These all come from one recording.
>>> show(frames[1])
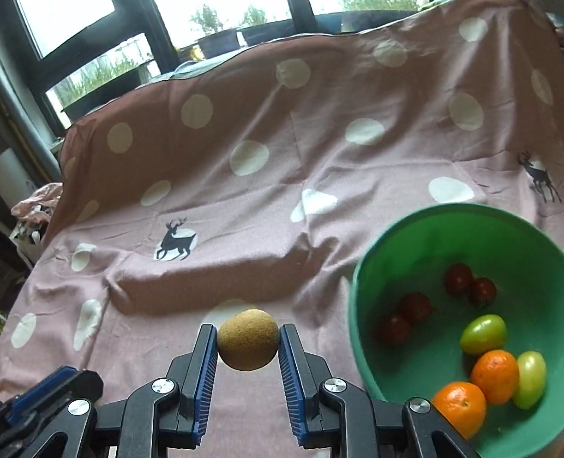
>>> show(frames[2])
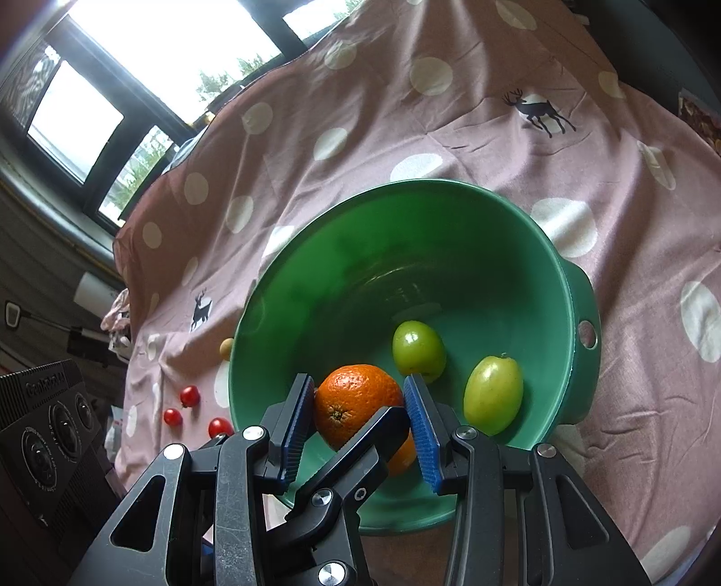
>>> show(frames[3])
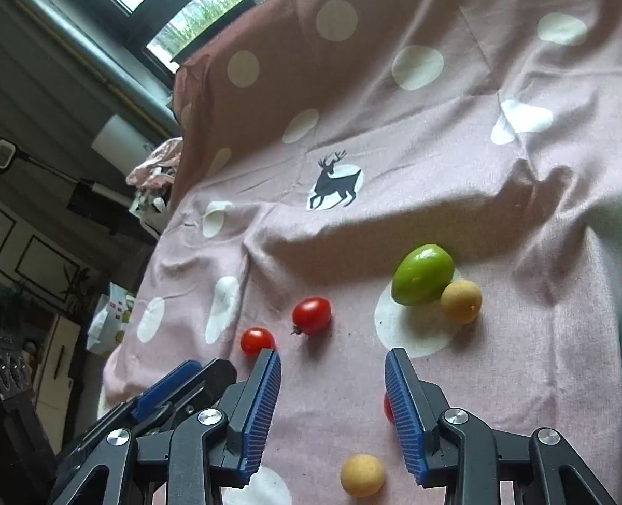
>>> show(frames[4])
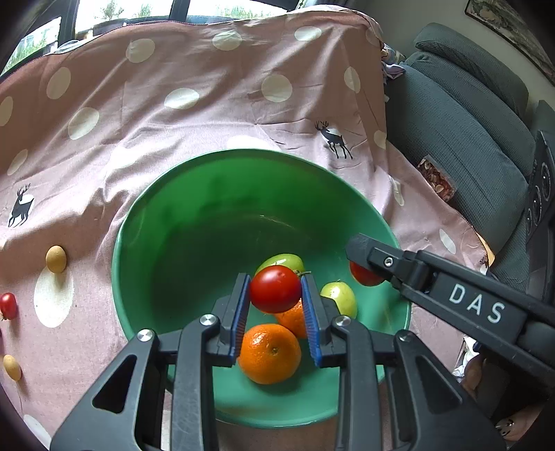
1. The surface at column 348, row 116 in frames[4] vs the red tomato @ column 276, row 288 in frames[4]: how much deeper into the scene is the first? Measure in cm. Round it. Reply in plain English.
31 cm more distance.
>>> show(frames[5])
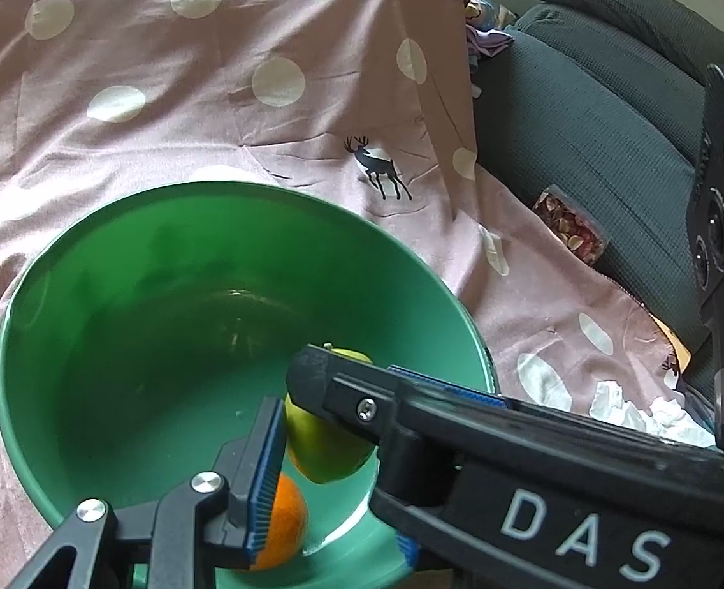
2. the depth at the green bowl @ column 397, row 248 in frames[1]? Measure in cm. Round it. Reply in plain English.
Estimated at 22 cm.
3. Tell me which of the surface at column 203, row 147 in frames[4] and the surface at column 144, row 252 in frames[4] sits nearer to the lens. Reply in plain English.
The surface at column 144, row 252 in frames[4] is closer to the camera.
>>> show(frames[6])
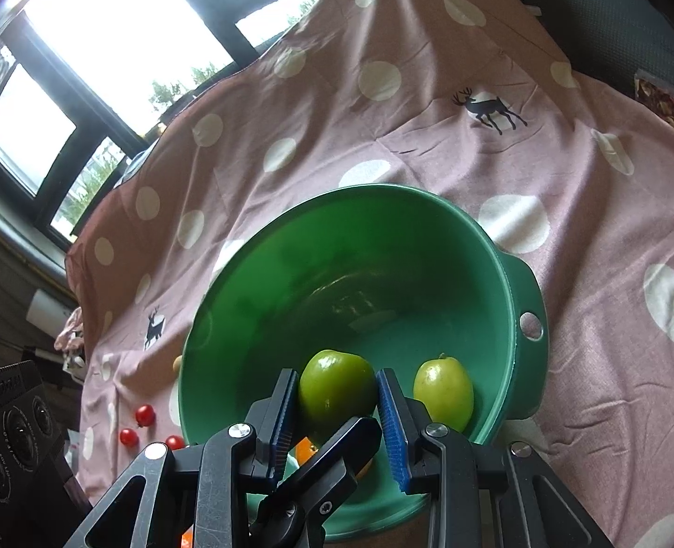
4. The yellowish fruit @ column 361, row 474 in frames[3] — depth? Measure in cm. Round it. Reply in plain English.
I'd say 14 cm.
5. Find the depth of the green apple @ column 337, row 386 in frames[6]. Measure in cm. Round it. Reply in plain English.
Roughly 10 cm from the viewpoint.
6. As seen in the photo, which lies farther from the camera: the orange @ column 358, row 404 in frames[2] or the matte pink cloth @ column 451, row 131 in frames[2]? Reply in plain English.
The matte pink cloth lies farther out.
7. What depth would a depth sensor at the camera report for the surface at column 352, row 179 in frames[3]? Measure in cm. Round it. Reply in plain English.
The surface at column 352, row 179 in frames[3] sits about 32 cm away.
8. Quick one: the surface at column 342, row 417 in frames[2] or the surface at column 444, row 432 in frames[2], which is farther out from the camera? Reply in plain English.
That's the surface at column 342, row 417 in frames[2].
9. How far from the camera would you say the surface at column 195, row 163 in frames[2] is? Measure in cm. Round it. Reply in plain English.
The camera is 45 cm from the surface at column 195, row 163 in frames[2].
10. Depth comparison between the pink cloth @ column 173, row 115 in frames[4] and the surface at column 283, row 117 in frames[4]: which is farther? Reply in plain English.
The surface at column 283, row 117 in frames[4] sits farther back.
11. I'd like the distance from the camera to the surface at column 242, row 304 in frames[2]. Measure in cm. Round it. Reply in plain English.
Looks like 29 cm.
